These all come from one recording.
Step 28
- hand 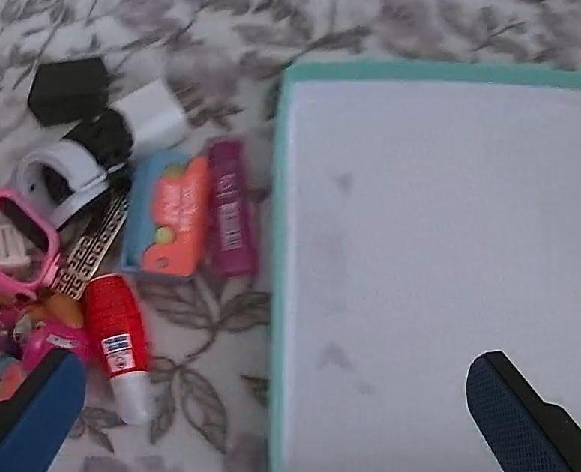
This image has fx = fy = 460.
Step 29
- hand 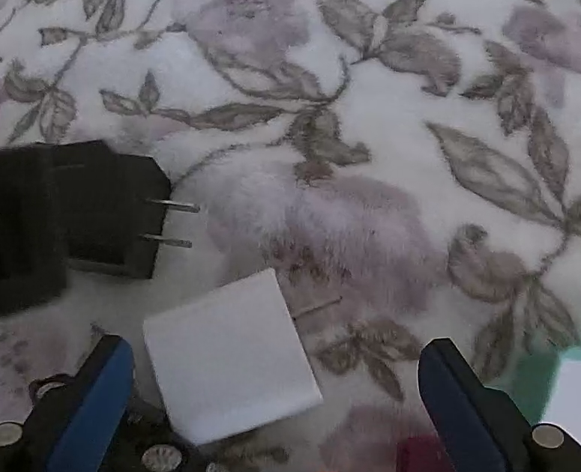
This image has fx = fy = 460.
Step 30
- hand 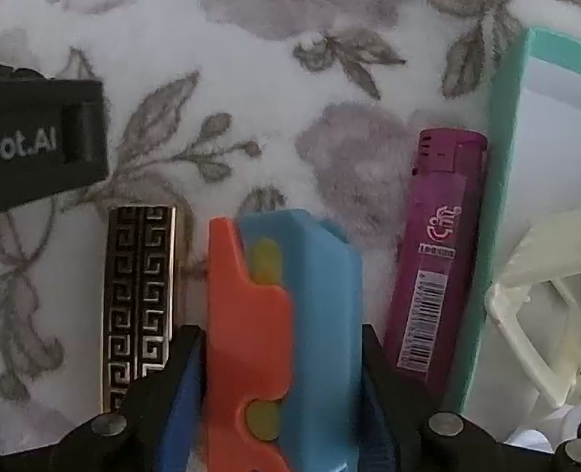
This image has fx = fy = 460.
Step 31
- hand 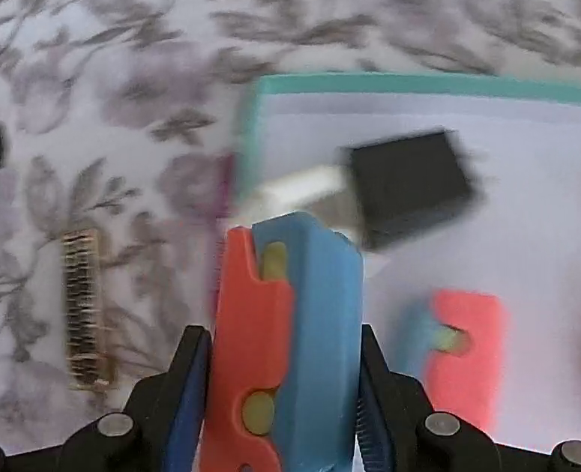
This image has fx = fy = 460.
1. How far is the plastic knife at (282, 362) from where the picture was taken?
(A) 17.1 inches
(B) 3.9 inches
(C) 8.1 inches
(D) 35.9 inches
(B) 3.9 inches
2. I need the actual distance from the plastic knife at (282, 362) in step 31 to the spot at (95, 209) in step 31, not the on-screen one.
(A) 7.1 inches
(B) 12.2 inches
(A) 7.1 inches
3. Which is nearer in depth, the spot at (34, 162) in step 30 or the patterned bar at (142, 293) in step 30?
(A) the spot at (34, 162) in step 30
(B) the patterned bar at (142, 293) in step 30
(A) the spot at (34, 162) in step 30
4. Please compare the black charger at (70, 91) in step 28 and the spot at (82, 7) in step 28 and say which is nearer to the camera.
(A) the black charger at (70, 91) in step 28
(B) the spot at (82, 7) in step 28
(A) the black charger at (70, 91) in step 28
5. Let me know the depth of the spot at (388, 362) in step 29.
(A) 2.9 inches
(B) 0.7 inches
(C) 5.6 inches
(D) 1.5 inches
(C) 5.6 inches
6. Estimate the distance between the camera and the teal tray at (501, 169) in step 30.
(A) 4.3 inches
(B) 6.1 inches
(A) 4.3 inches
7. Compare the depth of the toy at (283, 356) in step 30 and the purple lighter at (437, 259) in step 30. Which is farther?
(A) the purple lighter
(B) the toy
(A) the purple lighter
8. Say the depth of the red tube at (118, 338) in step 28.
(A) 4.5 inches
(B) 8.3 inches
(B) 8.3 inches
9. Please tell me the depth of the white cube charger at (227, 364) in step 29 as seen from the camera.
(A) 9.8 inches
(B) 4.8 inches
(B) 4.8 inches
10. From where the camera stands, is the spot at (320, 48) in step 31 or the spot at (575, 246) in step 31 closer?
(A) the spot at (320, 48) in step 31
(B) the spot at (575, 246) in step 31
(B) the spot at (575, 246) in step 31
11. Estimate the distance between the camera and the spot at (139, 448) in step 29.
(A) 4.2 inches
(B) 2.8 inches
(A) 4.2 inches
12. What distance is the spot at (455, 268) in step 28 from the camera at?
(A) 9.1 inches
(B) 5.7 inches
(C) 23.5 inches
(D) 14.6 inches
(A) 9.1 inches
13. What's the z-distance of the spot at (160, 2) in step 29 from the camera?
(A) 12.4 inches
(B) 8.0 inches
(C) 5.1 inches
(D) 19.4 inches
(B) 8.0 inches
